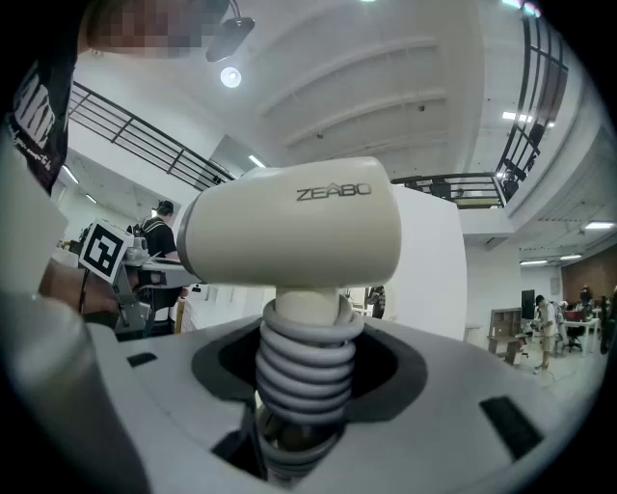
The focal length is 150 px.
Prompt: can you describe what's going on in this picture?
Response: a cream hair dryer with a grey coiled cord around its handle is right in front of the camera, seen through a round fisheye view. behind it is a bright white indoor space with black upper-level railings and ceiling lights. a few people are in the background, and a cube with a black and white marker is off to the left.

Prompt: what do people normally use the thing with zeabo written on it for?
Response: it's a hair dryer, so it's normally used to blow-dry hair.

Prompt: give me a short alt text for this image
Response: fisheye close-up of a cream hair dryer with a coiled grey cord in a large white indoor workspace.

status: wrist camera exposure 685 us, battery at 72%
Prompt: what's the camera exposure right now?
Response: the wrist camera exposure is 685 us.

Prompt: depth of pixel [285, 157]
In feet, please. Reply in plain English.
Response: Approximately 17 ft.

